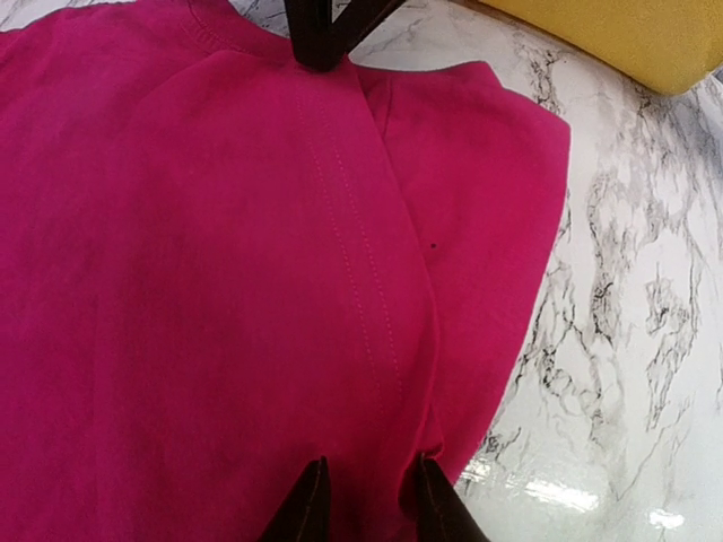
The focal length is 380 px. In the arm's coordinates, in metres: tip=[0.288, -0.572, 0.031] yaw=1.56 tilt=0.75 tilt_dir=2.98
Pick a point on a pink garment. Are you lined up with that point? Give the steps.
Pink garment: at (272, 265)
Going straight down, the gripper lands at: (369, 472)
Offset right in the image ~ -0.029 m
Offset up in the image ~ 0.061 m
Image right, in the arm's axes = (cos(yaw), sin(yaw)) = (cos(1.56), sin(1.56)) = (0.011, 1.000)
Image up, in the arm's axes = (-sin(yaw), cos(yaw)) = (-1.000, 0.011)
Move = offset right * image right + offset up * image up = -0.029 * (0.011, 1.000) + 0.061 * (-1.000, 0.011) = (-0.061, -0.028) m
New position = tip + move = (0.288, -0.572) + (-0.061, -0.028) = (0.227, -0.600) m
Length of the move = sqrt((-0.061)**2 + (-0.028)**2) = 0.067 m
Lined up (within 0.02 m)? 0.067 >= 0.02, so no
